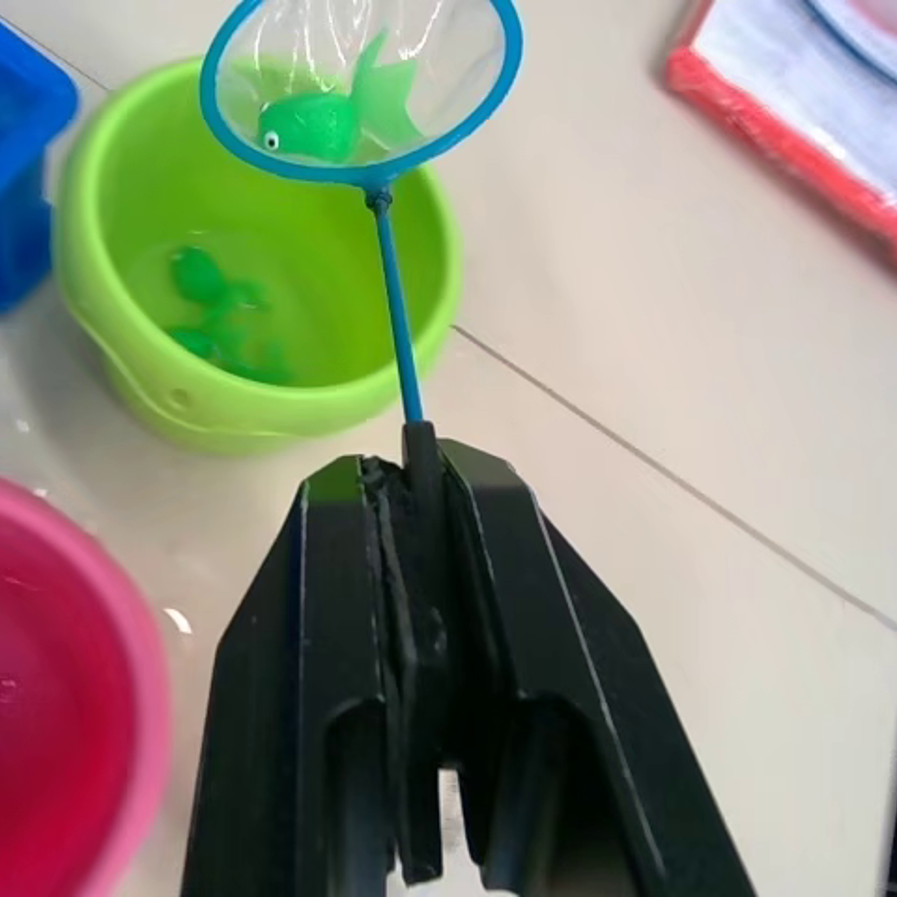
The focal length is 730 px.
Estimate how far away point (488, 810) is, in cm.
6.6
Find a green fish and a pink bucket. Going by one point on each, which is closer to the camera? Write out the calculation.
Green fish: pixel (322, 126), depth ≈ 17.5 cm
Pink bucket: pixel (6, 597), depth ≈ 20.5 cm
Compare the depths: 17.5 < 20.5
Closer to the camera: green fish
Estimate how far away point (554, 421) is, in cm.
31.7
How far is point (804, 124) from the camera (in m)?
0.407
